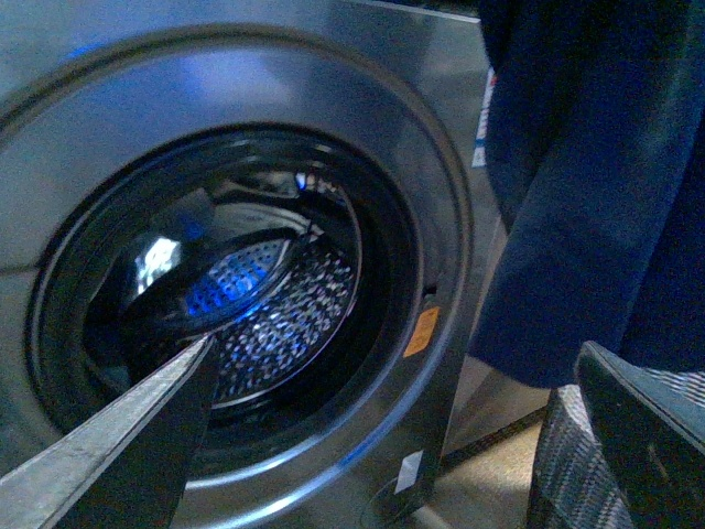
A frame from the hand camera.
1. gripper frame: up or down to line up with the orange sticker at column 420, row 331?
In the end effector's frame, pointing straight at the orange sticker at column 420, row 331 requires the gripper to move down.
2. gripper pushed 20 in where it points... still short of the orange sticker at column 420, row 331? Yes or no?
no
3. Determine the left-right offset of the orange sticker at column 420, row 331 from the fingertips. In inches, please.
The TCP must translate sideways to align with the orange sticker at column 420, row 331, by 2.9 in right.
